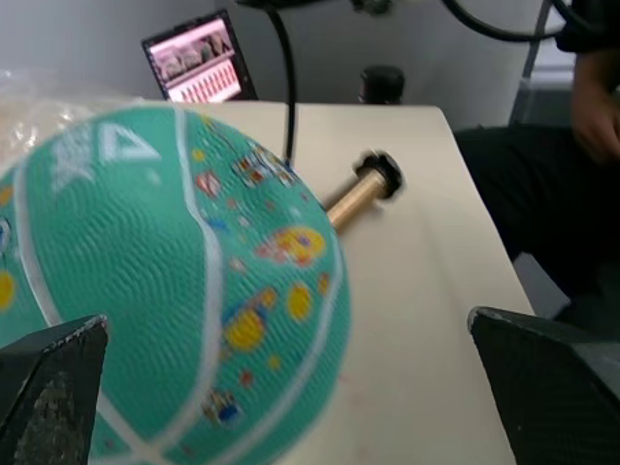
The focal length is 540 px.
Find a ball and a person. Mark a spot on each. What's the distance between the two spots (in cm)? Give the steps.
Ball: pixel (150, 305), depth ≈ 15.6 cm
Person: pixel (609, 100), depth ≈ 87.5 cm
Gap in the image plane ≈ 70.2 cm
Depth gap = 87.5 - 15.6 = 71.9 cm
Distance = √(gap in the image plane² + depth gap²) = √(70.2² + 71.9²) = 100.5 cm
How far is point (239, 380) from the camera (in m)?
0.162
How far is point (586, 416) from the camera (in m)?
0.069
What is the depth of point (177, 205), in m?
0.169
